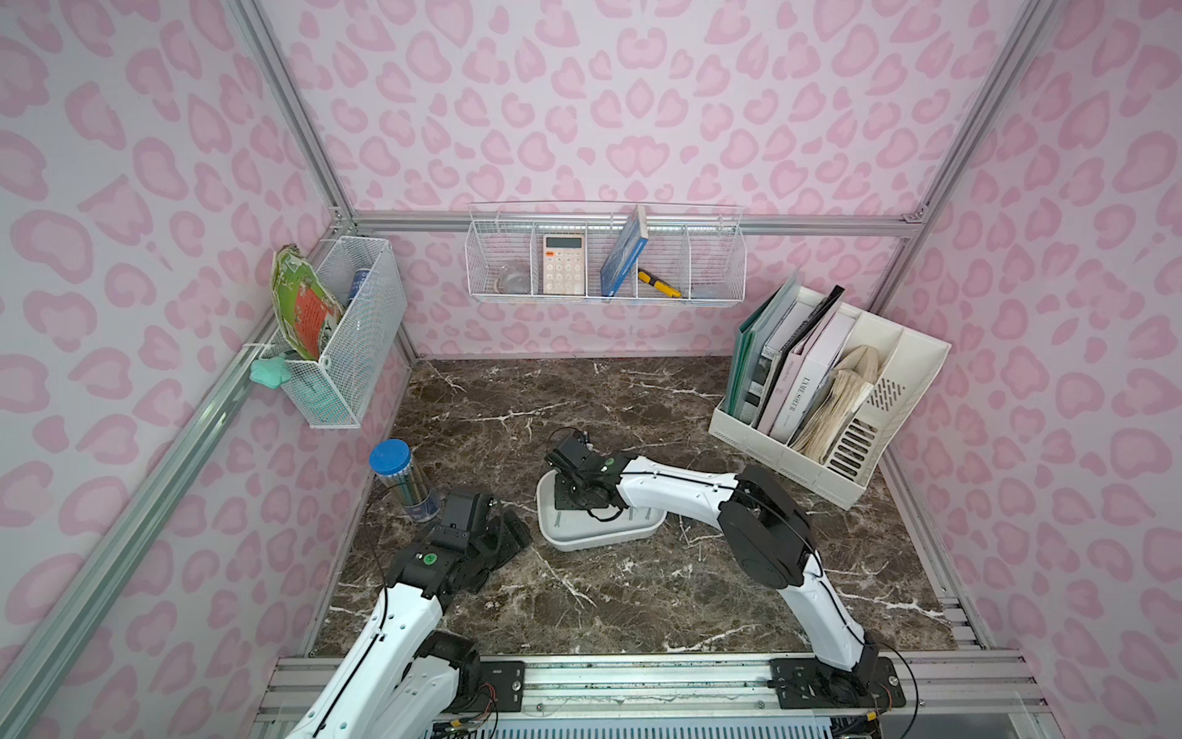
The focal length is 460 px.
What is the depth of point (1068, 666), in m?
0.70
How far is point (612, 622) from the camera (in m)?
0.81
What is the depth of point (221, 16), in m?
0.67
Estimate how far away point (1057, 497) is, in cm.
72.3
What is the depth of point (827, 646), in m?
0.63
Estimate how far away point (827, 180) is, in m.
0.92
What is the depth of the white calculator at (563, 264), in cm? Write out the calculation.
Opposite edges: (563, 234), (563, 295)
Physical size ≈ 12.7 cm
Size in the image = 295 - 234 = 61 px
Depth = focal length · physical size / size in the image = 460 · 12.7 / 61 = 95.8 cm
